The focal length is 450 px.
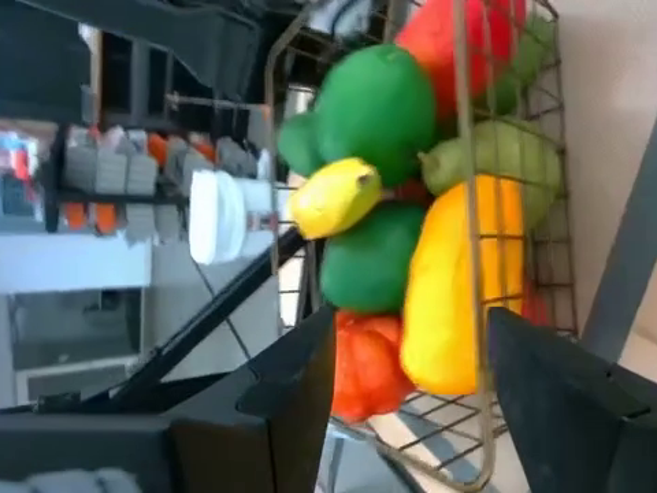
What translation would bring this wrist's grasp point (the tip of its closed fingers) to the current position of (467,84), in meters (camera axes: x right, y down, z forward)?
(0.042, -0.092, 0.086)

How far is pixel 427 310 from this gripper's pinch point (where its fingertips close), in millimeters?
112

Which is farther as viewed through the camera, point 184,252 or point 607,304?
point 184,252

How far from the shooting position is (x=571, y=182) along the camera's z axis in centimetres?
26.4

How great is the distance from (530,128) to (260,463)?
236 mm

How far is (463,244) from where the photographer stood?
20.3cm

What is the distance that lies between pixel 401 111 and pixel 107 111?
388.3 centimetres

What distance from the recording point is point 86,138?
2.347m

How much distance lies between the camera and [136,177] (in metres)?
2.271

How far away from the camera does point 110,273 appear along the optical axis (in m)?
5.057

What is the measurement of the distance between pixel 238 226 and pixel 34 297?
12.503 feet

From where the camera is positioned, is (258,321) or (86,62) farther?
(86,62)

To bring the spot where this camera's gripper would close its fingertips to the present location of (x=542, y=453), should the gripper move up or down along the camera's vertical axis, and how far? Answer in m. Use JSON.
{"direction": "down", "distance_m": 0.018}

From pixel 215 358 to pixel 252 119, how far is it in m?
2.126

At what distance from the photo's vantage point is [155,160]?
2.269 meters

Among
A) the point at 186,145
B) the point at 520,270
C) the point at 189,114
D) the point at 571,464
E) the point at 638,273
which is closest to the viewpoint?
the point at 571,464

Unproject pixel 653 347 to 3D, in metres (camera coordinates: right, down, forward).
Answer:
(0.176, 0.055, 0.223)

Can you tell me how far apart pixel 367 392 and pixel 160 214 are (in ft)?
7.594

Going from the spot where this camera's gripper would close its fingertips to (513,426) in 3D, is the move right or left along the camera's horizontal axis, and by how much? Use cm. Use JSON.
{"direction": "right", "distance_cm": 1.8}

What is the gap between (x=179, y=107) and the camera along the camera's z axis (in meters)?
3.547

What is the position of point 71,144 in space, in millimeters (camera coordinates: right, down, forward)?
(-1258, -502, 2289)

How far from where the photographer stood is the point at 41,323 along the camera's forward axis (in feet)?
15.862

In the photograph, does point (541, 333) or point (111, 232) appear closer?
point (541, 333)

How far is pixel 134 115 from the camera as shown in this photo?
363.0 centimetres

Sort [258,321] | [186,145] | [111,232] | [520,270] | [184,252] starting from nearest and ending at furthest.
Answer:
1. [520,270]
2. [111,232]
3. [186,145]
4. [258,321]
5. [184,252]

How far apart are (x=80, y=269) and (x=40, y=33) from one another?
7.813 feet

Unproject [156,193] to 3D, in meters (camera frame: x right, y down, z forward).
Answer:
(-0.869, -0.268, 2.338)
